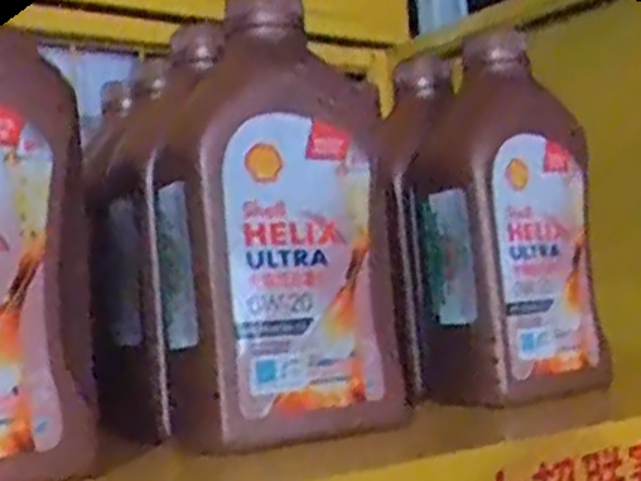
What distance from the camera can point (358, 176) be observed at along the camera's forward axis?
17.23 inches

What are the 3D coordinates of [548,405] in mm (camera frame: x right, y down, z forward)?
(130, 94, 523)

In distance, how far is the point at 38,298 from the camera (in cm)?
34.4

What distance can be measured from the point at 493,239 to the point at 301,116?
14.7cm

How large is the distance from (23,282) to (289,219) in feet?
0.425

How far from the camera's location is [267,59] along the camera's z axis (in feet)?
1.454

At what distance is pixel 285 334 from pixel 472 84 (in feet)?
0.759

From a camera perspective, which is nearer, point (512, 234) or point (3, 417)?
point (3, 417)

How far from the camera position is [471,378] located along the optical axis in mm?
521

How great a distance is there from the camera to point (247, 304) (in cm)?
40.1

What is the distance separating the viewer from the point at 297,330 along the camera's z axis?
16.29 inches

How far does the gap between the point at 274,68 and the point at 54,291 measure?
0.161 m

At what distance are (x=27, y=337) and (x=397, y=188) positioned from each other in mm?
289

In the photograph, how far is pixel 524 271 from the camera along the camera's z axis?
1.717ft

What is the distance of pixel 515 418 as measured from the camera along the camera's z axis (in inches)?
20.23

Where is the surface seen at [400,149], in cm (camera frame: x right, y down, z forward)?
(5.1, -5.8, 57.3)

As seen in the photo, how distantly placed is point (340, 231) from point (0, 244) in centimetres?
16.3

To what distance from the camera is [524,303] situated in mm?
518

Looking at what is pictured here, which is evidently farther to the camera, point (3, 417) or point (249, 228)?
point (249, 228)

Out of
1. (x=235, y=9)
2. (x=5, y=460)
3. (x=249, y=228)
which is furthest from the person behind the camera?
(x=235, y=9)

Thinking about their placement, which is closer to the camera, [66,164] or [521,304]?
[66,164]

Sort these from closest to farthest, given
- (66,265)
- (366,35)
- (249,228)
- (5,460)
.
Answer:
(5,460)
(66,265)
(249,228)
(366,35)

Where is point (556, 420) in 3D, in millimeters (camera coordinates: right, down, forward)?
(134, 102, 522)
